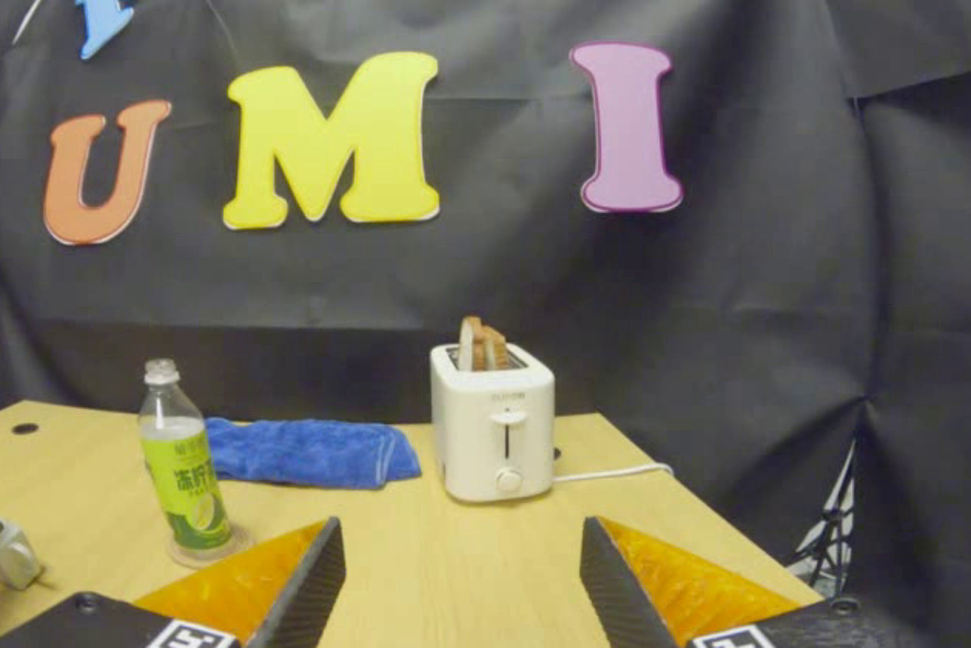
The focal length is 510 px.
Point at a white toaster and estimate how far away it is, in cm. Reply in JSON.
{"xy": [487, 405], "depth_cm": 54.7}
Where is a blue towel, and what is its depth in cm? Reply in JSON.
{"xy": [316, 454], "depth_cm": 68.3}
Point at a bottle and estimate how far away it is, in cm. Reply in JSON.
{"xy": [171, 420], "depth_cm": 39.1}
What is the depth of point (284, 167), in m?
0.793
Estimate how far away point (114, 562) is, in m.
0.367
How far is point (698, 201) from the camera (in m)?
0.741
